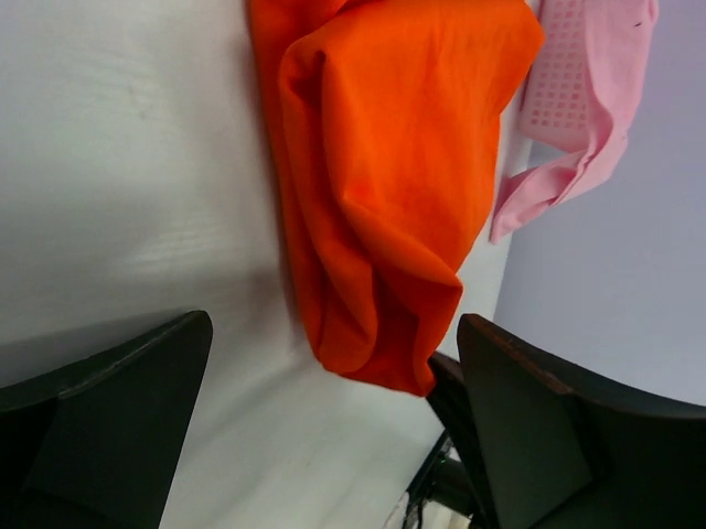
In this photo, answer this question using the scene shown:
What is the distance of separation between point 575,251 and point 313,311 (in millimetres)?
685

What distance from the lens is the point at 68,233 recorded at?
0.345 ft

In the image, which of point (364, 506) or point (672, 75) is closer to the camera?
point (364, 506)

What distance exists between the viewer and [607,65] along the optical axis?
42.2 centimetres

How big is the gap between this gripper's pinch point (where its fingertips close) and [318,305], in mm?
39

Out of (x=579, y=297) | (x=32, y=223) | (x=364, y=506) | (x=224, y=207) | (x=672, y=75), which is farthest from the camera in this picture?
(x=579, y=297)

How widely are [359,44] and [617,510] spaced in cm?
13.3

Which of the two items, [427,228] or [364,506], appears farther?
[364,506]

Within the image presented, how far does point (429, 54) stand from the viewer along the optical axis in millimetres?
171

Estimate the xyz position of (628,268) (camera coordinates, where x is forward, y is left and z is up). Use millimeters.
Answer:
(703, -461, 5)

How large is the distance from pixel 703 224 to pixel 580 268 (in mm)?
178

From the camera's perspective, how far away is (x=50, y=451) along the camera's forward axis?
72mm

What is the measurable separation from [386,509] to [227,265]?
15.29 inches

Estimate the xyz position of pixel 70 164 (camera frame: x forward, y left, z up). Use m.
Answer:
(0.102, 0.066, 0.025)

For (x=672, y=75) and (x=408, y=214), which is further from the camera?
(x=672, y=75)

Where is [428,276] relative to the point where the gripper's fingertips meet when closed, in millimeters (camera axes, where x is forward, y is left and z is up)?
(15, -36, 15)

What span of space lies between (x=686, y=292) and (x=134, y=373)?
32.08 inches

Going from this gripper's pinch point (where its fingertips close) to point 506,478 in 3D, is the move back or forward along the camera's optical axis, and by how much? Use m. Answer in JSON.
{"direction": "back", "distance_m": 0.044}

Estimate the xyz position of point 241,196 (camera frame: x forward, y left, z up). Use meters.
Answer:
(0.154, 0.038, 0.027)

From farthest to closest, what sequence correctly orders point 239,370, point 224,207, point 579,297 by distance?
point 579,297
point 239,370
point 224,207

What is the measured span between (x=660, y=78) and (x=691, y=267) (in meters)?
0.29

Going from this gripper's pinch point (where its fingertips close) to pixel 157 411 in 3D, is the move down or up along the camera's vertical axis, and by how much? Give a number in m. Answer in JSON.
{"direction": "down", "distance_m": 0.019}

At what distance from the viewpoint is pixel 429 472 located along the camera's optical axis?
564 mm

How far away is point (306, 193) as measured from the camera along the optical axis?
147 millimetres

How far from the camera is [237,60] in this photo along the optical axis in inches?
5.41

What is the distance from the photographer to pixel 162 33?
11.4cm

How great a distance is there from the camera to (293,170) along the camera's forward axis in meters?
0.14
